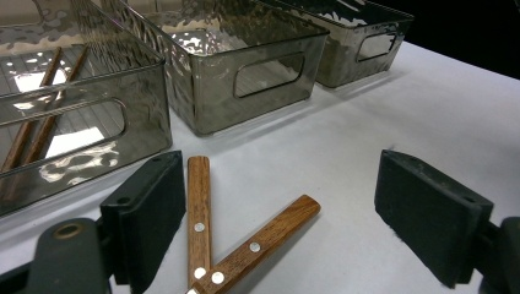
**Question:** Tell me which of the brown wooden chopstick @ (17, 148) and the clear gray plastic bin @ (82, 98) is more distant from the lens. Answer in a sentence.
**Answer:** Measured from the camera, the farther of the brown wooden chopstick @ (17, 148) and the clear gray plastic bin @ (82, 98) is the brown wooden chopstick.

